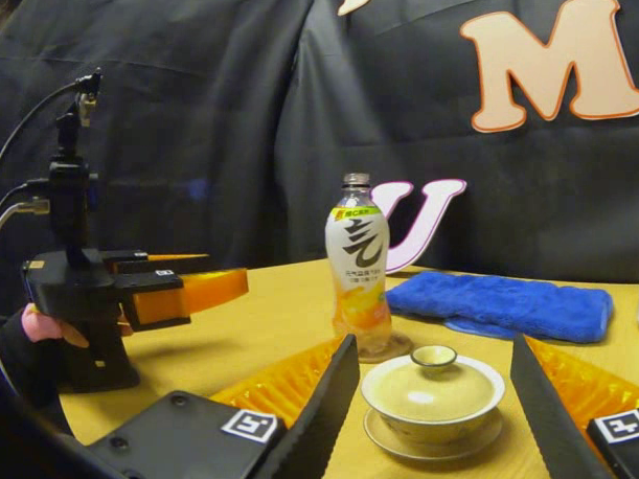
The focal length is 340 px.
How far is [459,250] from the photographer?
31.46 inches

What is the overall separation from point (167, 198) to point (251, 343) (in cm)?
80.4

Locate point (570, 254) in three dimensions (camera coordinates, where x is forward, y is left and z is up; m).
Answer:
(0.563, -0.520, -0.055)

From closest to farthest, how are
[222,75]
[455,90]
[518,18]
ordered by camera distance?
[518,18], [455,90], [222,75]

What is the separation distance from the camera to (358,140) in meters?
1.025

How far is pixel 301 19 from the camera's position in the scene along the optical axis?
1159 millimetres

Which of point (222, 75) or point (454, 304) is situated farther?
point (222, 75)

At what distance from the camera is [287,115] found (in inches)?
46.10

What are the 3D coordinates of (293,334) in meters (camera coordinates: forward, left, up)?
(0.460, 0.044, -0.149)

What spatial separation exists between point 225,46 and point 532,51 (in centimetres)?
106.0

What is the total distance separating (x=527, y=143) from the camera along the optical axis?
58.4 cm

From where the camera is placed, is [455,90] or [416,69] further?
[416,69]

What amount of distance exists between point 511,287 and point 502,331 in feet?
0.475

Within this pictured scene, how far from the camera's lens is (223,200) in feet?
3.720

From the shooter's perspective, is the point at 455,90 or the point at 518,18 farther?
the point at 455,90

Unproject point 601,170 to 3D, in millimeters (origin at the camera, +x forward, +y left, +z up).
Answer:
(464, -539, 141)

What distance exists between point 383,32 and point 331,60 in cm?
26.5

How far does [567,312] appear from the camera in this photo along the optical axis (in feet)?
1.090

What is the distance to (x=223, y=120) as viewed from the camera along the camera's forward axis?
1099 mm

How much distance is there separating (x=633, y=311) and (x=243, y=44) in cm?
145.7

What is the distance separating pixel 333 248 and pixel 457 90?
63.8 centimetres

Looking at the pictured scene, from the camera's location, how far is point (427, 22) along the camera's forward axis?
0.717 metres

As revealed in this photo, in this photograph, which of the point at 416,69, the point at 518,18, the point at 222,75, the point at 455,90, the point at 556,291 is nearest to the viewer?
the point at 556,291
